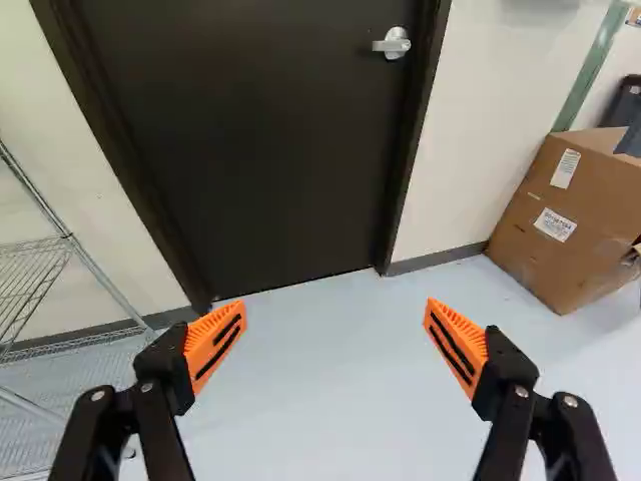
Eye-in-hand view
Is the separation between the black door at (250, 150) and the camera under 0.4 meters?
no
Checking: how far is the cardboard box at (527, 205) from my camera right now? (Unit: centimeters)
About 120.3 centimeters.
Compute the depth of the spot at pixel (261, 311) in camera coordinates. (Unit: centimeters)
115.9 centimeters.
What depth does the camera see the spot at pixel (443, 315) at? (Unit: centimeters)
Around 15.6 centimeters.
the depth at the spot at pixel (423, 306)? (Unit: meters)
Depth: 1.196 meters.
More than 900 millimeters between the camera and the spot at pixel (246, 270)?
yes
